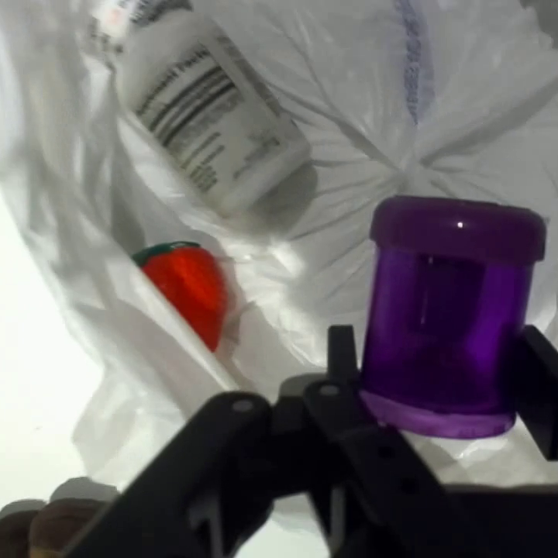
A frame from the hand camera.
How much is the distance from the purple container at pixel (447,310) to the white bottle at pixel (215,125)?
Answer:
They're about 10.8cm apart.
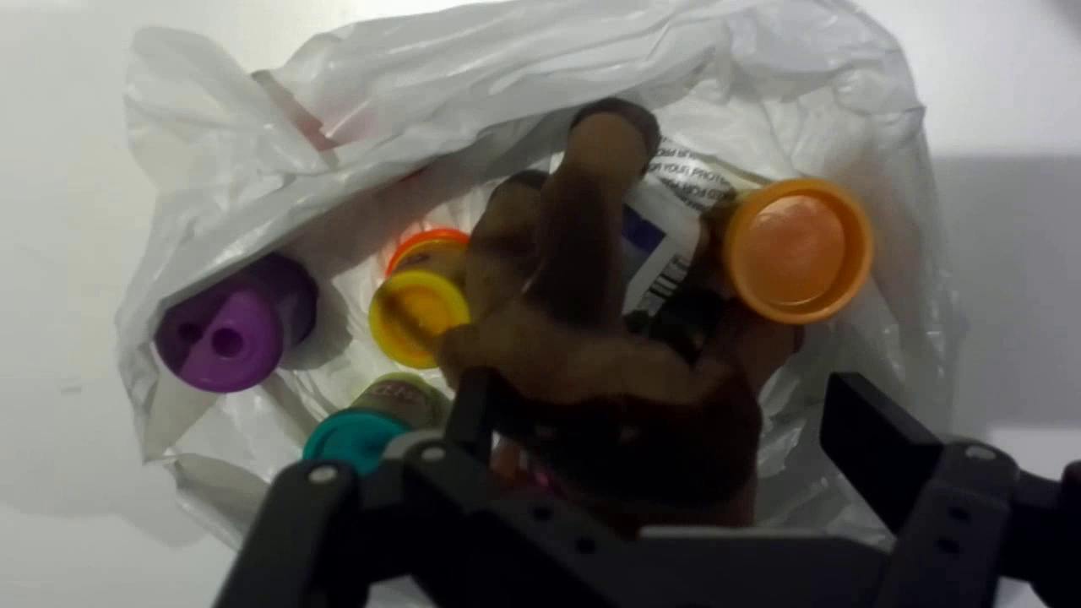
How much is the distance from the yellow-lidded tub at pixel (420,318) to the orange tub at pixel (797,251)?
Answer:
They're about 13.5cm apart.
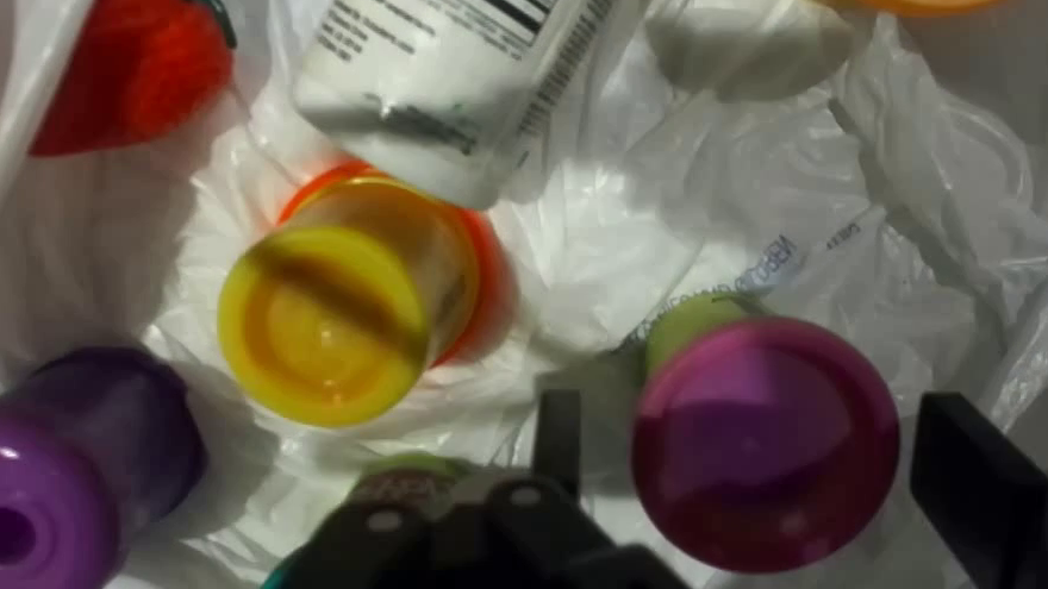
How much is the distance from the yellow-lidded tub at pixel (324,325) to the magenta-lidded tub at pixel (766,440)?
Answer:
They're about 8.5cm apart.
